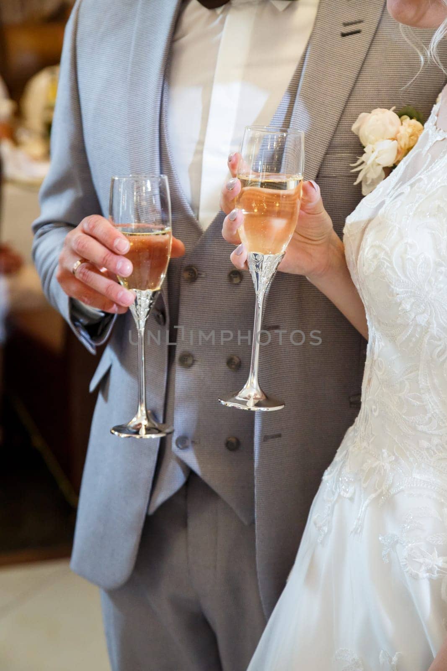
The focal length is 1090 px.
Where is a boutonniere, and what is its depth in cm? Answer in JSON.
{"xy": [384, 142], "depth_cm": 96.4}
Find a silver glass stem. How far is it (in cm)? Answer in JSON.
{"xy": [262, 288], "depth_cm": 92.5}
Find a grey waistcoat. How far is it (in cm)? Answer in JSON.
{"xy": [219, 280], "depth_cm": 104.5}
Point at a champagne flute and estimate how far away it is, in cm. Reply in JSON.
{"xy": [267, 229], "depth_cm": 88.2}
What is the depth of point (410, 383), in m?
0.895
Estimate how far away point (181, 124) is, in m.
1.097
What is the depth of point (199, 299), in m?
1.052
